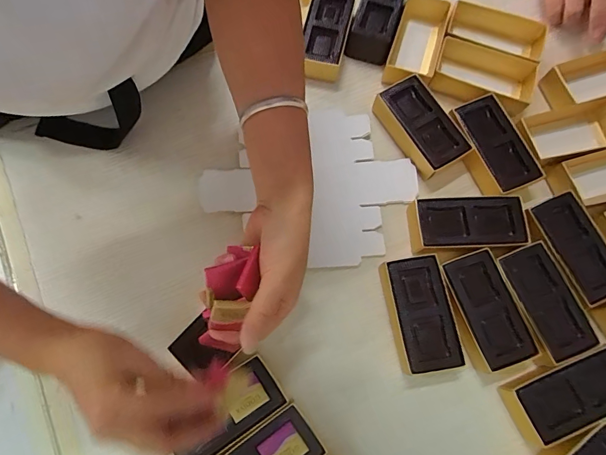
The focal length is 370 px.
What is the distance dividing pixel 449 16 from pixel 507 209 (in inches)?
10.20

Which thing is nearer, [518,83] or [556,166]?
[556,166]

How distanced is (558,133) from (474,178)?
0.162m

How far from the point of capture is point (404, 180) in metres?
0.444

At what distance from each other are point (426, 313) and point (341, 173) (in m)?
0.184

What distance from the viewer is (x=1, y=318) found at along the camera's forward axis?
0.760ft

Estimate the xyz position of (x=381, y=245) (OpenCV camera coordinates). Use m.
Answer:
(0.086, 0.022, 0.421)

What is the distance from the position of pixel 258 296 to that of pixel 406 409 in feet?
0.746

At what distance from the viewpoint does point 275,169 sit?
29.2cm

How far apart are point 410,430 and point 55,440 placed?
0.361m

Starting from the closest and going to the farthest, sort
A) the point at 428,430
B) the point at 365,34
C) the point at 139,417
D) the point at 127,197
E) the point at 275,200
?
the point at 139,417, the point at 275,200, the point at 428,430, the point at 127,197, the point at 365,34

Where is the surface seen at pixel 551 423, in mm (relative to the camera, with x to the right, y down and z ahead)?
(234, 187, 359)

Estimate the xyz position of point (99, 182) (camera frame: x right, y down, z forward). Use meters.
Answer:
(-0.245, -0.053, 0.427)

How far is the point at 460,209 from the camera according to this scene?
0.412 metres

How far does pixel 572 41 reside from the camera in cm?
51.1

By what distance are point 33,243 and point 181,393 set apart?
295mm

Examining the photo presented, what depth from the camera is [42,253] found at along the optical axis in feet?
1.293

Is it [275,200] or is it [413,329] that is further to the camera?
[413,329]

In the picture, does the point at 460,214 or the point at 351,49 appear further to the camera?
the point at 351,49

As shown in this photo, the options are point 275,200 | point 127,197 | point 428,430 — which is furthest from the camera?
point 127,197

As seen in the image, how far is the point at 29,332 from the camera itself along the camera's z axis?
0.765 feet

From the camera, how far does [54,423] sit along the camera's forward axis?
1.137 feet

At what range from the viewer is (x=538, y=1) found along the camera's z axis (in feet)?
1.759
